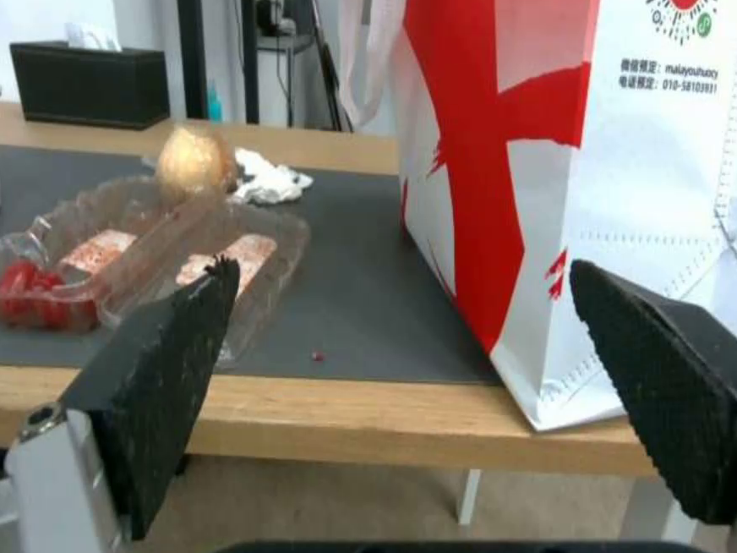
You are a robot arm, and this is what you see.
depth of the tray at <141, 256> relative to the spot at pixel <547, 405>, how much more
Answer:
3.5 inches more distance.
